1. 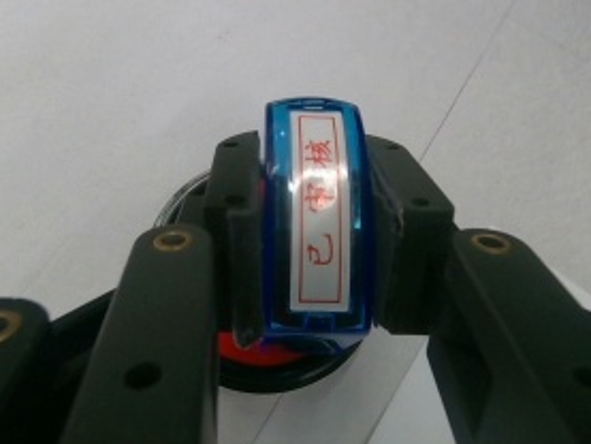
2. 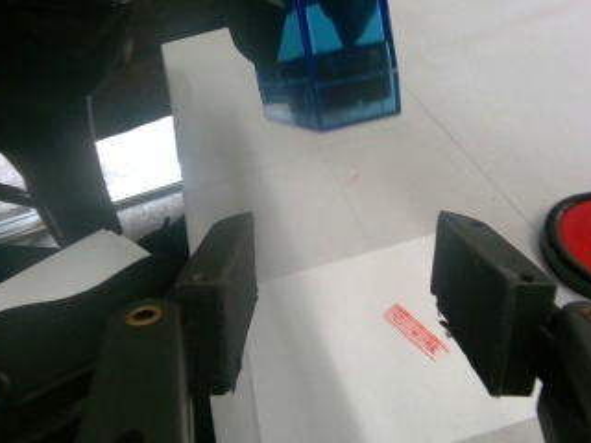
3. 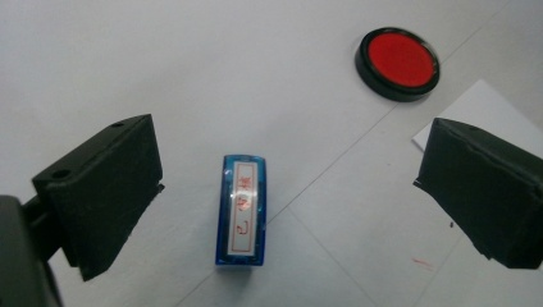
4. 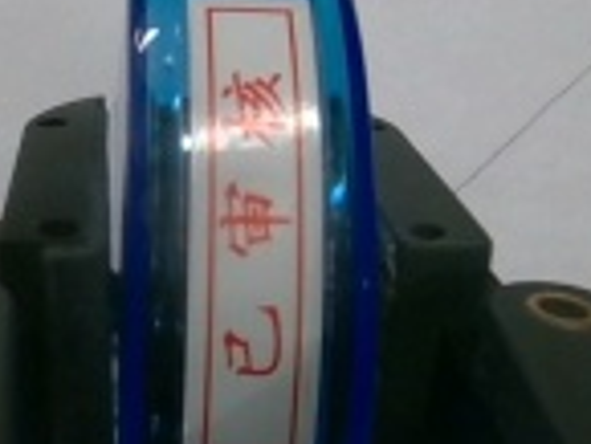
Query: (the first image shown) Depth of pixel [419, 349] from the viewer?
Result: about 5.7 inches
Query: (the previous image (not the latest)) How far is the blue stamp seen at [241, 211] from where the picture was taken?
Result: about 4.4 inches
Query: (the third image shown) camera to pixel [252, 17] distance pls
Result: about 9.2 inches
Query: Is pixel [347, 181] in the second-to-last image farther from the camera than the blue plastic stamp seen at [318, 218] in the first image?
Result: yes
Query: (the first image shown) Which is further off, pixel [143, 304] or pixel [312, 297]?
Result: pixel [312, 297]
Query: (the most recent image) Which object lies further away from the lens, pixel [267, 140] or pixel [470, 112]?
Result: pixel [470, 112]
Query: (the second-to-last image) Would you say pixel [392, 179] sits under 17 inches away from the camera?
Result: yes
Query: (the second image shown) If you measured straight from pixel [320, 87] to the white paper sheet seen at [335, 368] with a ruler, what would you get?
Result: about 5.7 inches
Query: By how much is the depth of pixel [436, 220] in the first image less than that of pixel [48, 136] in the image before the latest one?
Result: 3.4 inches
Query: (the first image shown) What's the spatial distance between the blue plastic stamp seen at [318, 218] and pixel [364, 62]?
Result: about 4.3 inches
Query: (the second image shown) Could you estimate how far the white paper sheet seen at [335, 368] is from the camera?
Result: about 7.8 inches
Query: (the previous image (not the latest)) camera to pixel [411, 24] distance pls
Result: about 10.3 inches
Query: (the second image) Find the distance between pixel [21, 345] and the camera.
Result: about 8.9 inches
